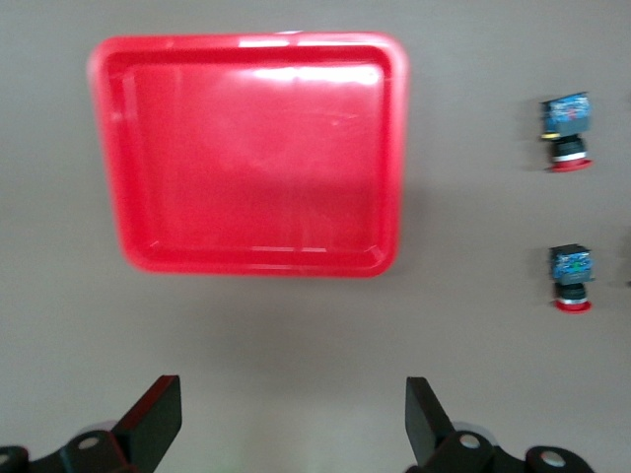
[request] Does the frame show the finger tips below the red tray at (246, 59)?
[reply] yes
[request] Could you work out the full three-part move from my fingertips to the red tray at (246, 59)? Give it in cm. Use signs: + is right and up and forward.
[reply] -7, 24, 27
